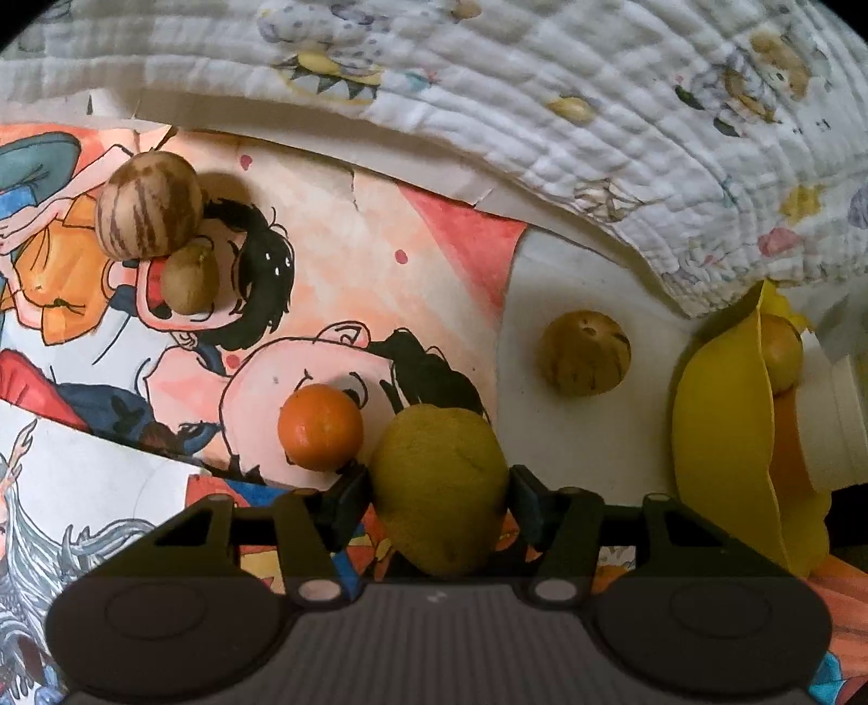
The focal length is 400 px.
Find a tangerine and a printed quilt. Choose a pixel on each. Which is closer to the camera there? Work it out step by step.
Tangerine: pixel (320, 427), depth: about 14.5 cm
Printed quilt: pixel (543, 87), depth: about 11.0 cm
Comparison: 11.0 < 14.5
Answer: printed quilt
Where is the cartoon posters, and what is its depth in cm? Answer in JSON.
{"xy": [337, 255], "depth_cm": 18.8}
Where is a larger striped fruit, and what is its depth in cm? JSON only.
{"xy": [150, 212], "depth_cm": 11.6}
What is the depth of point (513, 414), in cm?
21.2
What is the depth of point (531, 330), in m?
0.230
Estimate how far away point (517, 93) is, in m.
0.114
